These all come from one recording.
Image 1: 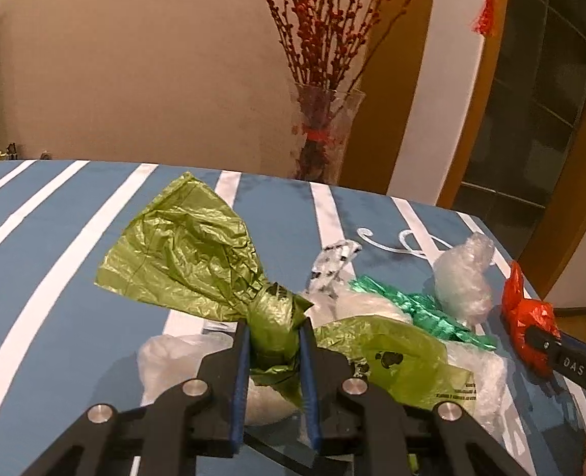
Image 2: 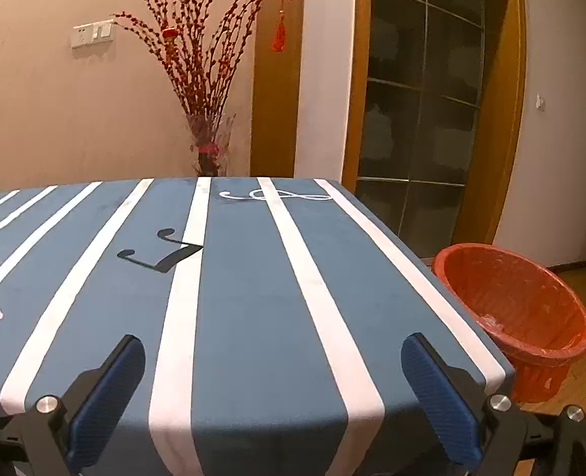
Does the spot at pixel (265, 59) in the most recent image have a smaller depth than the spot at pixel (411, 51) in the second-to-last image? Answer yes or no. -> no
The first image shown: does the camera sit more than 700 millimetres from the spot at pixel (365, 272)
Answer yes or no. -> no
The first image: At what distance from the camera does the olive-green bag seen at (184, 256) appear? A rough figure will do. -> 123 millimetres
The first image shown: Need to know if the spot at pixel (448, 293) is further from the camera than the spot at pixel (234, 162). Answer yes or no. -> no
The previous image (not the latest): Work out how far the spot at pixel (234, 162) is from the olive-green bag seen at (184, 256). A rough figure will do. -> 813 millimetres
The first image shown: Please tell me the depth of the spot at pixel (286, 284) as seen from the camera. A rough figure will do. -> 275 millimetres
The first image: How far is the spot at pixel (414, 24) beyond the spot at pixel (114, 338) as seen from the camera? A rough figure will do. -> 460 millimetres
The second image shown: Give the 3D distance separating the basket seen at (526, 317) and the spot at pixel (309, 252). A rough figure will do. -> 430 millimetres
